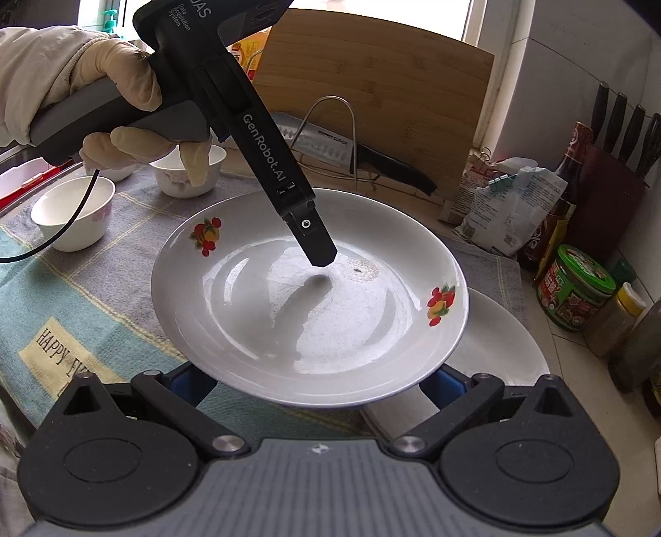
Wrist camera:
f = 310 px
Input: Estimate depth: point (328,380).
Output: About 127 mm.
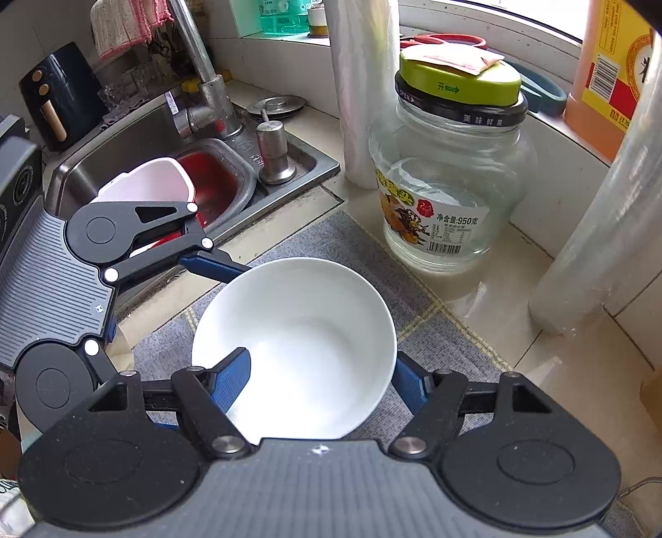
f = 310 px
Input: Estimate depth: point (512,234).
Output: About 239 mm.
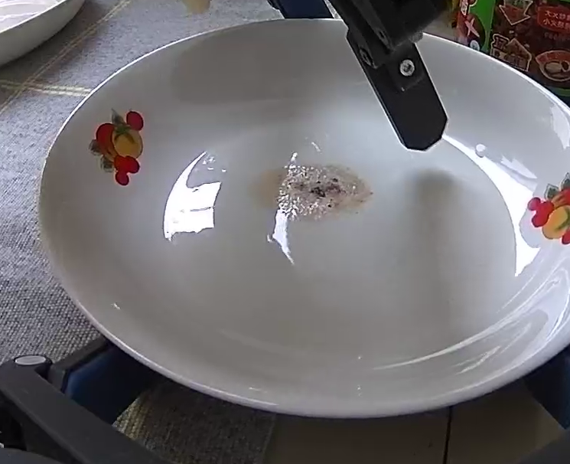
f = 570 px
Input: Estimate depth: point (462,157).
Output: About 193 mm.
